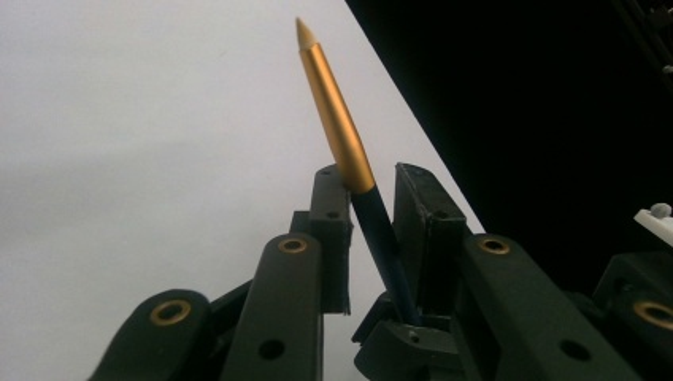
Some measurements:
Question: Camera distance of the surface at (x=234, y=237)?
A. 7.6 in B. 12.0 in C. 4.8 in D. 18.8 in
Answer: A

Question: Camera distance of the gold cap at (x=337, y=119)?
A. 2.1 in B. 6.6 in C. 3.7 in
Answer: C

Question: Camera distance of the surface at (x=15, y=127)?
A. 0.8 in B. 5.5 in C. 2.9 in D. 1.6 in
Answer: B

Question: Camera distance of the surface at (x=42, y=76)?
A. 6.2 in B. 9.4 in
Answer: A

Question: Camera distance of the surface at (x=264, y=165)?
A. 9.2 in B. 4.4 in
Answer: A

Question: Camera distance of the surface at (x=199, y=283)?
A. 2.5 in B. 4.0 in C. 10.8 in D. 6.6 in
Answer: D

